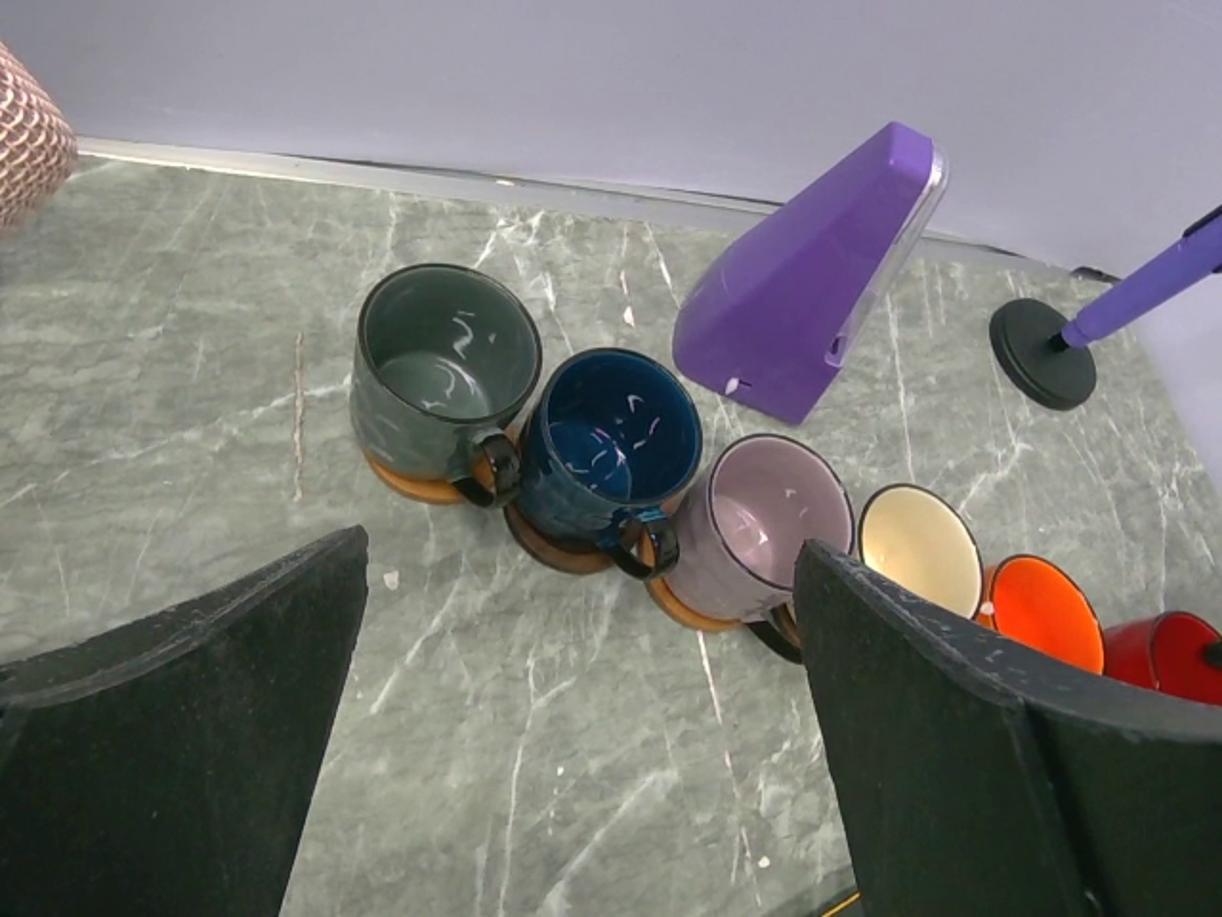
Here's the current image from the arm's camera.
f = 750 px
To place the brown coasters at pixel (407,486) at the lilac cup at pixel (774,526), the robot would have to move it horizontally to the right in the image.
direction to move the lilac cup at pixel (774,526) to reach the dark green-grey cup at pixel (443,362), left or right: left
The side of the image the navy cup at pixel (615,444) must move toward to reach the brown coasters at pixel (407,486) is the left.
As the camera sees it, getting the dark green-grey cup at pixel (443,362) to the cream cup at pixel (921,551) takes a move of 287mm right, 113mm down and 19mm forward.
